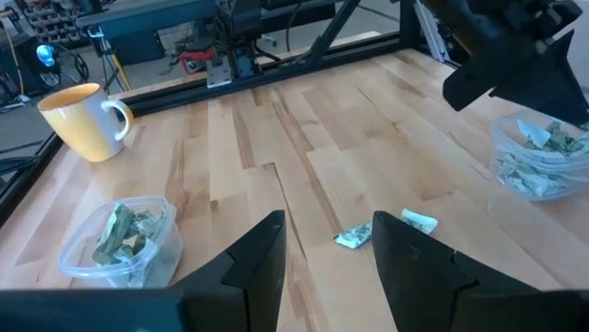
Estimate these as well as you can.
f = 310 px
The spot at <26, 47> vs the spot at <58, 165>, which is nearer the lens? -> the spot at <58, 165>
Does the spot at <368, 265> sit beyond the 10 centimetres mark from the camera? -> yes
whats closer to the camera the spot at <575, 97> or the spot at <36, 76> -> the spot at <575, 97>
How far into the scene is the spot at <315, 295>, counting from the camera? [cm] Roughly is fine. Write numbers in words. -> twenty-five centimetres
